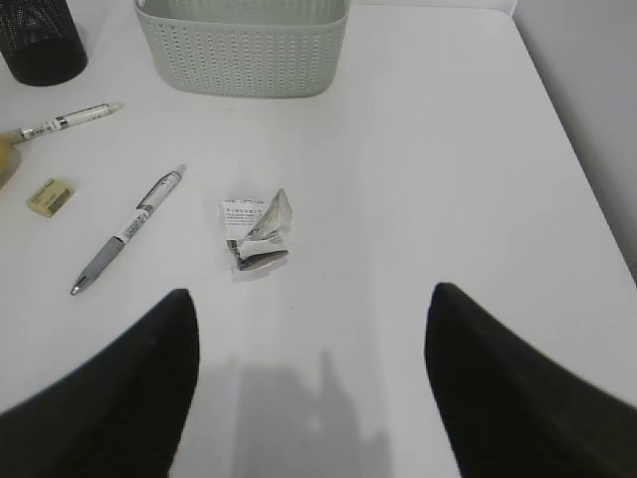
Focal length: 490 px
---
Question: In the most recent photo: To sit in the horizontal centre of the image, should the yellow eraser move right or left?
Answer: Right

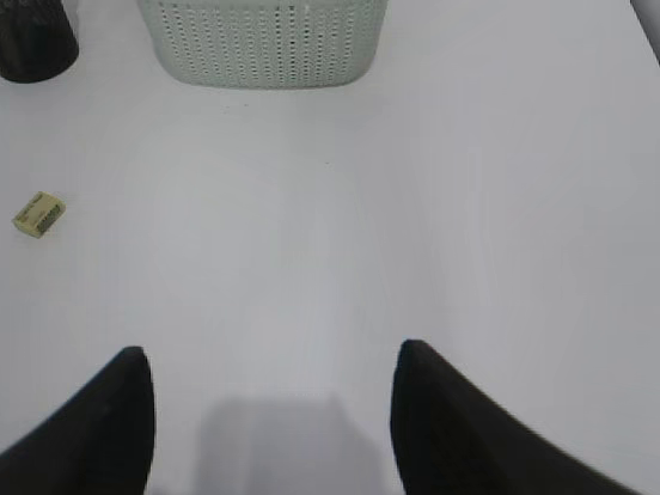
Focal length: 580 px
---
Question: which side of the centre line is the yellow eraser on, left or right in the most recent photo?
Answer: Left

